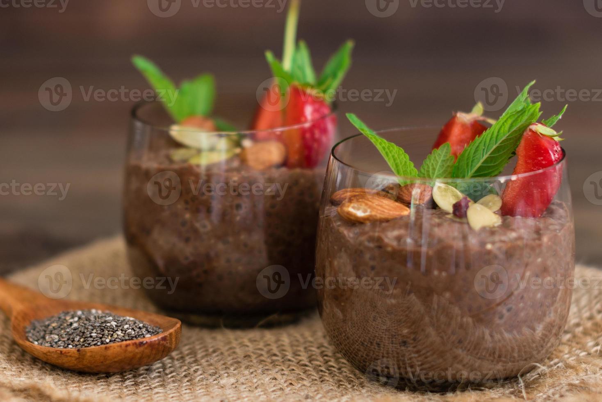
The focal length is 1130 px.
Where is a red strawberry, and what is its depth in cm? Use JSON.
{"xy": [534, 184], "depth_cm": 37.1}
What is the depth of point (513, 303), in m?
0.370
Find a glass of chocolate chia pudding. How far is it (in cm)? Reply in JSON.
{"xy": [441, 266], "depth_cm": 36.4}
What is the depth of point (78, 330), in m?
0.417
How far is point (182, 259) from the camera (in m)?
0.449
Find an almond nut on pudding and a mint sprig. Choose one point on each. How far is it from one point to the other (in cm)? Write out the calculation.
Almond nut on pudding: at (354, 193), depth ≈ 38.2 cm
Mint sprig: at (475, 153), depth ≈ 38.4 cm
Offset across the image ≈ 4.3 cm
Depth offset = 38.4 − 38.2 = 0.2 cm
Straight-line distance = √(offset across the image² + depth offset²) = √(4.3² + 0.2²) = 4.3 cm
